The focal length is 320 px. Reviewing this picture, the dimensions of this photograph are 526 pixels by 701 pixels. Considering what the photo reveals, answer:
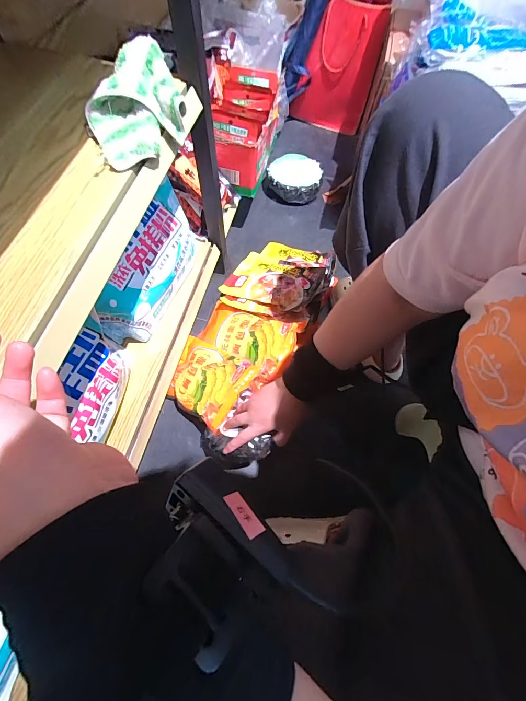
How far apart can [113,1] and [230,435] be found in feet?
3.13

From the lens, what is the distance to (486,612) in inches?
8.23

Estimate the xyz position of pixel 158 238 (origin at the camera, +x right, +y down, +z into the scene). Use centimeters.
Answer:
(-19.2, -20.5, 58.2)

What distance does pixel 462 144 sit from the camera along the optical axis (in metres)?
0.33

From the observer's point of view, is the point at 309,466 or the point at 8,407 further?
the point at 309,466

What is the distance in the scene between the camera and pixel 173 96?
0.39 meters

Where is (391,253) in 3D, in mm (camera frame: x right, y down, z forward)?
(136, -103, 336)

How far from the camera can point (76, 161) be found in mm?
377

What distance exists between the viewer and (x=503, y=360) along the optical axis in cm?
18.8

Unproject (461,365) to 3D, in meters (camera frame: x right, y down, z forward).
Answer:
(0.143, 0.011, 0.229)

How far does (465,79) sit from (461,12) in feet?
1.57

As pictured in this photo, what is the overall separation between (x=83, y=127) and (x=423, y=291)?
45.7cm

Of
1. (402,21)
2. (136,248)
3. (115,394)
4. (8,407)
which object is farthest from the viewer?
(402,21)

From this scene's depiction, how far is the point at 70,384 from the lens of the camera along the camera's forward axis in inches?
16.66

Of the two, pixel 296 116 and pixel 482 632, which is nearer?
pixel 482 632

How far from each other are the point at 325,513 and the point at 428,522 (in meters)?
0.39

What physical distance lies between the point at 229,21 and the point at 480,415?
1.39m

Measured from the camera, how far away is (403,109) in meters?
0.35

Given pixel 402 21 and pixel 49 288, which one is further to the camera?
pixel 402 21

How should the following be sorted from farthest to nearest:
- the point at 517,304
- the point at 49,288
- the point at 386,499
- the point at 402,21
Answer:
the point at 402,21, the point at 386,499, the point at 49,288, the point at 517,304

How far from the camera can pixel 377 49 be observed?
1.01 meters

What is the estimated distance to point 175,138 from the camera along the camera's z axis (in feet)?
1.36

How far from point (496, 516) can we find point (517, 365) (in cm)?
12.8
